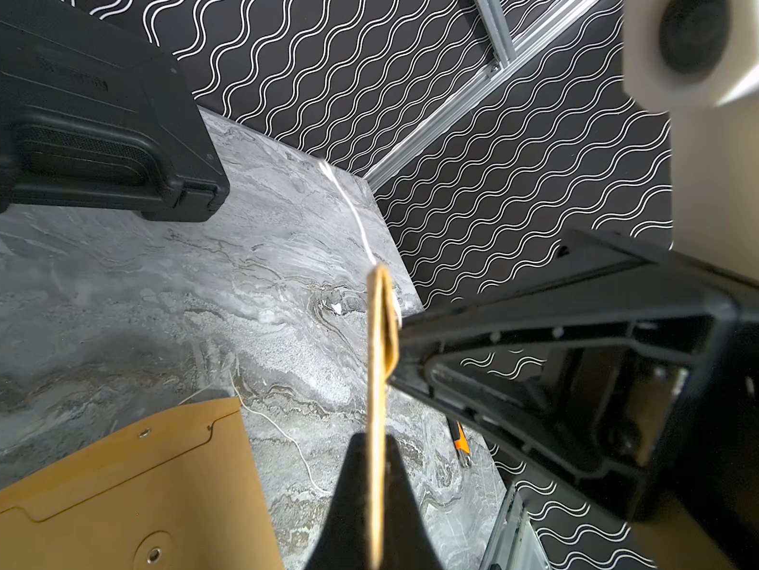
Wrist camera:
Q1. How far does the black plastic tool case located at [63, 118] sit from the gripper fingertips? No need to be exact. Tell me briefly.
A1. 31 centimeters, roughly.

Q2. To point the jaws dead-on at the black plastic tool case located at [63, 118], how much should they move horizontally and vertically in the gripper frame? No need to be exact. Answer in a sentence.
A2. Go 23 centimeters left and 8 centimeters up.

